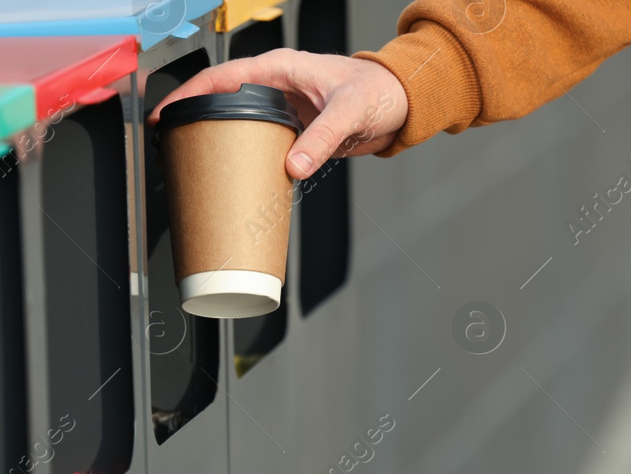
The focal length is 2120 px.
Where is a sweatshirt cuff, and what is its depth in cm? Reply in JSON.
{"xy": [431, 82], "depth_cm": 136.7}
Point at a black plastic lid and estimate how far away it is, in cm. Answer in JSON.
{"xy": [231, 108], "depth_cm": 128.2}
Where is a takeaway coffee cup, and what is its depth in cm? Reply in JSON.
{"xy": [229, 198], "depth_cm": 128.1}
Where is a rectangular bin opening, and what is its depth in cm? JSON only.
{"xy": [88, 304], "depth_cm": 132.2}
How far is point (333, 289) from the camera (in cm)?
176.9
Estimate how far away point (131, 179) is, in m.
1.307
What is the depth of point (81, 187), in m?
1.319
